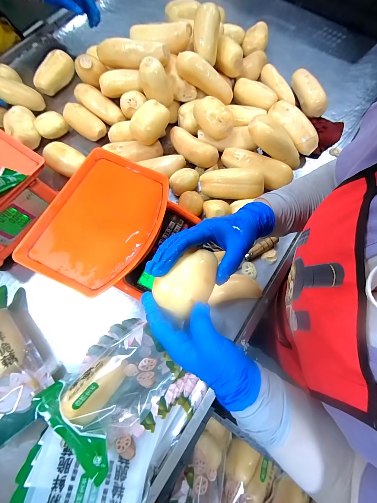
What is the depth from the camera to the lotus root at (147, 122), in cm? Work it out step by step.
Edges: (163, 105), (137, 141)
Actual size parallel to the image plane ~ 11.6 cm
Size in pixels = sqrt((163 - 137)**2 + (141 - 105)**2) = 44 px
Focal length ~ 220 px
Depth = focal length * actual size / size in pixels = 220 * 11.6 / 44 = 58.0 cm
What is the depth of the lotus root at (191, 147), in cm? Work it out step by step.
Edges: (169, 135), (217, 162)
Actual size parallel to the image plane ~ 14.7 cm
Size in pixels = sqrt((217 - 169)**2 + (162 - 135)**2) = 55 px
Depth = focal length * actual size / size in pixels = 220 * 14.7 / 55 = 58.8 cm
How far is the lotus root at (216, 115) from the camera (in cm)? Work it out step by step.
Edges: (213, 97), (213, 139)
Actual size parallel to the image plane ~ 11.1 cm
Size in pixels = 139 - 97 = 42 px
Depth = focal length * actual size / size in pixels = 220 * 11.1 / 42 = 58.1 cm
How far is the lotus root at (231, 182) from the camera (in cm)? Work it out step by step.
Edges: (199, 184), (264, 182)
Actual size parallel to the image plane ~ 16.5 cm
Size in pixels = sqrt((264 - 199)**2 + (184 - 182)**2) = 65 px
Depth = focal length * actual size / size in pixels = 220 * 16.5 / 65 = 55.8 cm
